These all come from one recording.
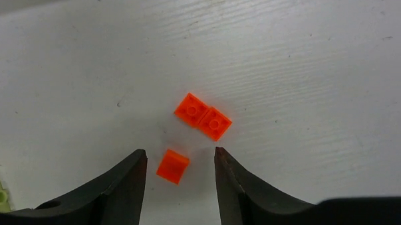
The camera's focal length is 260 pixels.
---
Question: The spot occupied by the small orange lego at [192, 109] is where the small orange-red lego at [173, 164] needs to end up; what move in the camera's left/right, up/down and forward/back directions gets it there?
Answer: right by 1.1 centimeters, then up by 3.5 centimeters, then back by 0.6 centimeters

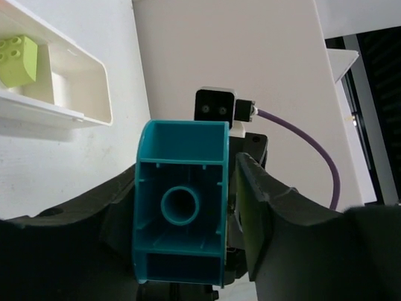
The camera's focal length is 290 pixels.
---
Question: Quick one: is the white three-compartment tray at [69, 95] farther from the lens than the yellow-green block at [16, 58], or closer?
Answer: farther

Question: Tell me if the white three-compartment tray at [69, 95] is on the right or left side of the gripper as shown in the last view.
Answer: left

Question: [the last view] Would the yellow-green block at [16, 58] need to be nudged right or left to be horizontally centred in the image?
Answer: right

